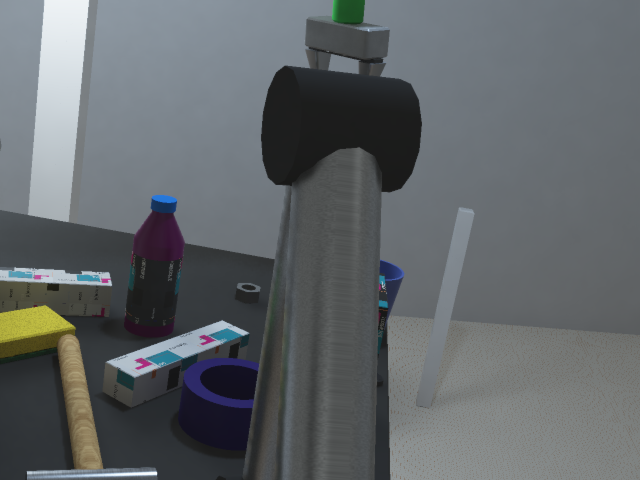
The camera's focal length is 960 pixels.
* **distance from camera to the bottle at pixel column 155, row 272:** 3.7 feet
* **estimated 3D distance, the box at pixel column 170, row 362 to the bottle at pixel column 155, row 272:** 0.5 feet
* **the nut at pixel column 247, row 293 range from camera:** 4.3 feet
* **the box at pixel column 170, row 362 distance from viewpoint:** 3.4 feet
